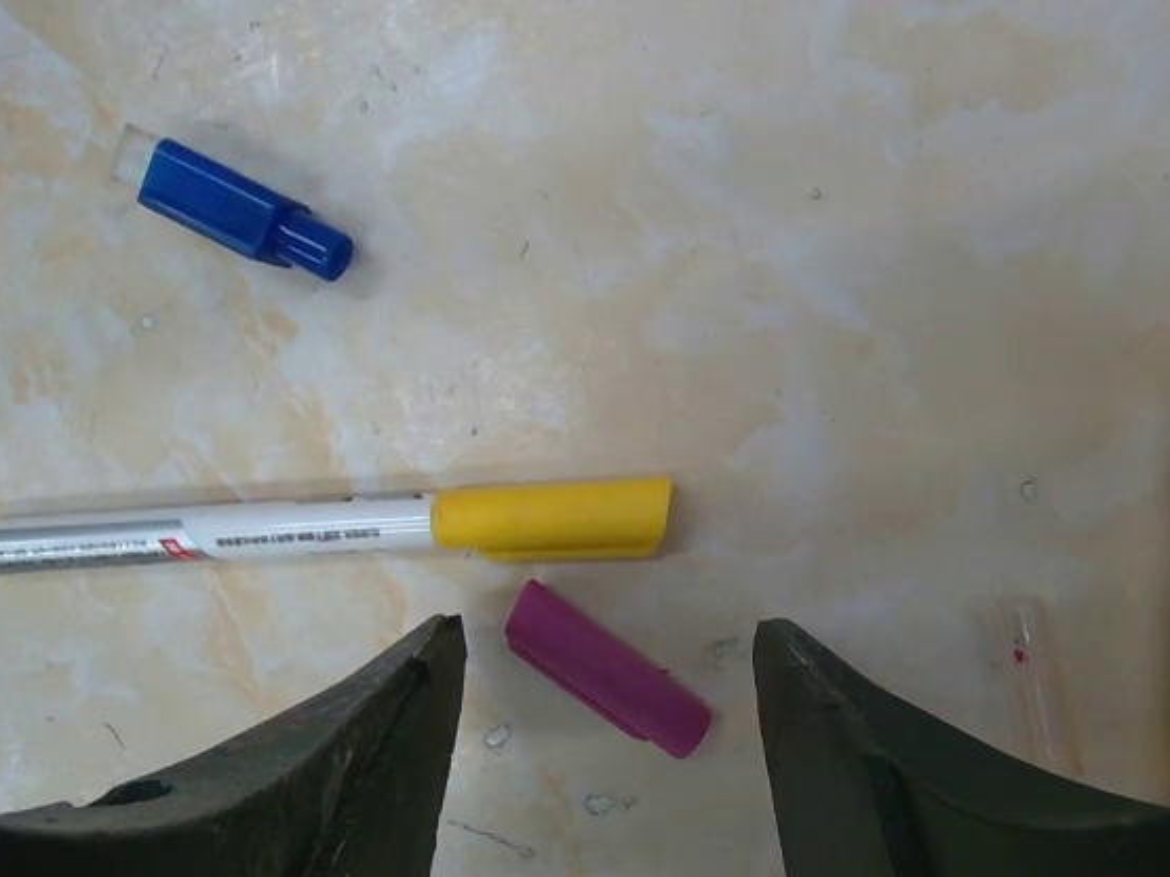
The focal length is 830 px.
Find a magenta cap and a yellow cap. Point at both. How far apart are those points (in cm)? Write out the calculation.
Magenta cap: pixel (559, 641), depth ≈ 14.7 cm
Yellow cap: pixel (578, 517), depth ≈ 14.2 cm
Difference across the image ≈ 2.2 cm
Depth difference = 14.7 - 14.2 = 0.5 cm
Total distance = sqrt(difference across the image^2 + depth difference^2) = sqrt(2.2^2 + 0.5^2) = 2.3 cm
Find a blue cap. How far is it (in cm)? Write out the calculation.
Location: (190, 188)
Edges: (147, 167), (345, 266)
Apparent span = sqrt((345 - 147)^2 + (266 - 167)^2) = 221 px
Actual span ≈ 3.5 cm
Depth = focal length * actual span / apparent span = 830 * 3.5 / 221 = 13.1 cm
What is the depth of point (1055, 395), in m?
0.14
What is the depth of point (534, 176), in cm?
14.3
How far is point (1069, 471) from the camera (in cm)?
14.5
